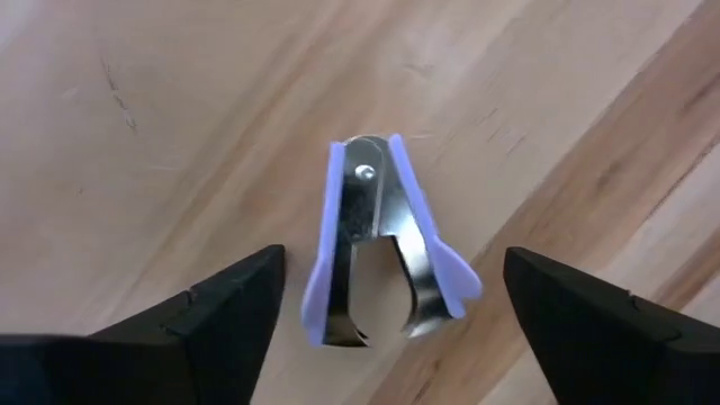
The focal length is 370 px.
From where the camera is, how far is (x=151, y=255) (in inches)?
3.99

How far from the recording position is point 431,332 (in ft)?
0.413

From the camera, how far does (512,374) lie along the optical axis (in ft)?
0.451

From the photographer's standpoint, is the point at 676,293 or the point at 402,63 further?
the point at 676,293

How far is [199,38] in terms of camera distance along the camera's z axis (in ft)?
0.300

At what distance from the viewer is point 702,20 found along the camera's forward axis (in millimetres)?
119

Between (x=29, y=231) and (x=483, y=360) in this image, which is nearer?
(x=29, y=231)

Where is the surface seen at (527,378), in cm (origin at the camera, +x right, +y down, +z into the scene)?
(6.4, 6.7, 14.0)

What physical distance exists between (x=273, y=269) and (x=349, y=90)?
5.3 cm

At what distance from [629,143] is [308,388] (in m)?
0.138

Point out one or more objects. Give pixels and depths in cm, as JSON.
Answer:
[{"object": "purple-handled staple remover", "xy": [361, 203], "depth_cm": 9.6}]

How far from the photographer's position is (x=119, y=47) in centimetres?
8.8

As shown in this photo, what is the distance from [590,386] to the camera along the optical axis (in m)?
0.072

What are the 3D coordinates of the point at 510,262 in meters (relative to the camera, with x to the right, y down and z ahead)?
(0.042, 0.016, 0.103)

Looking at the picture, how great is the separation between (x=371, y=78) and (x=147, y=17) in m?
0.058

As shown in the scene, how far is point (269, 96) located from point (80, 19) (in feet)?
0.151

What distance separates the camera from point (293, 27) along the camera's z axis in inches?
3.74
